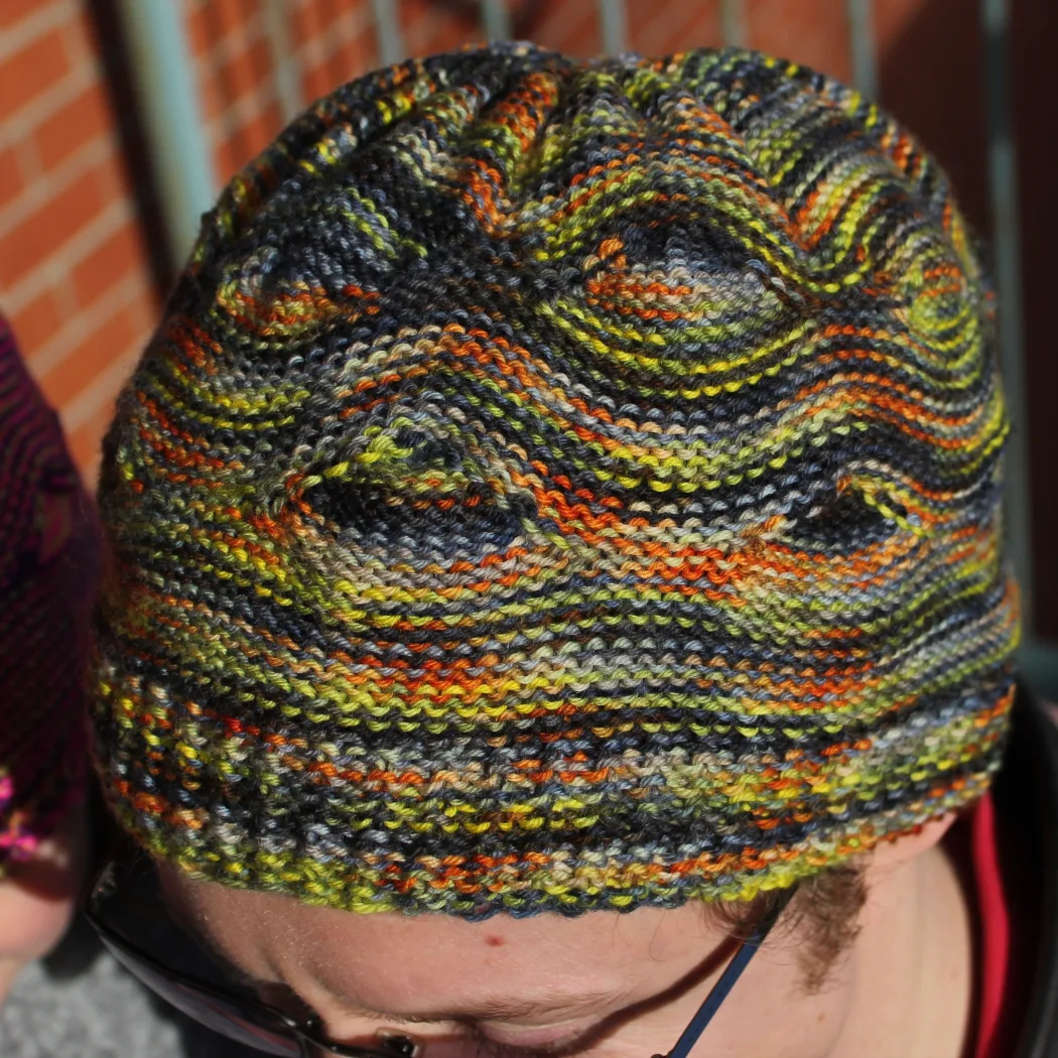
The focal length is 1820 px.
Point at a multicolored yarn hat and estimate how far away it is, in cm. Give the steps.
Position in the image: (558, 495)
Opposite edges: (102, 756), (977, 267)
Apparent size = sqrt((977 - 102)^2 + (756 - 267)^2) = 1002 px
Physical size: about 23.0 cm
Depth = focal length * physical size / apparent size = 1820 * 23.0 / 1002 = 41.8 cm
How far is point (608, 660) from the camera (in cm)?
41.0
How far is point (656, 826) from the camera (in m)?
0.417
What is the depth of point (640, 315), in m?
0.407
